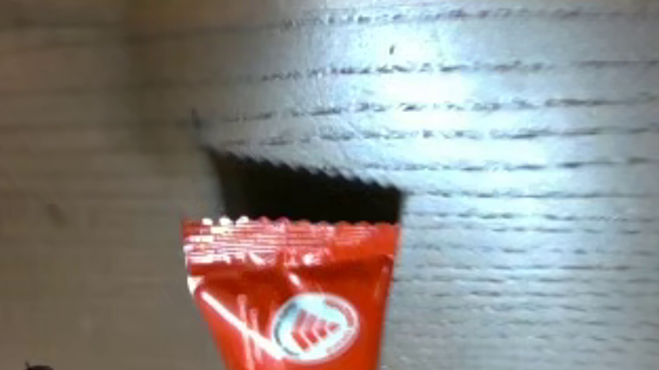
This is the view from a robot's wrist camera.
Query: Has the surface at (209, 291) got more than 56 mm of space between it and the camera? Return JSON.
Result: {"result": true}
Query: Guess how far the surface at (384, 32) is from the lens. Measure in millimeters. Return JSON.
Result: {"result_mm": 90}
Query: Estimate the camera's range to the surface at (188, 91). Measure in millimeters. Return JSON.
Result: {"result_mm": 103}
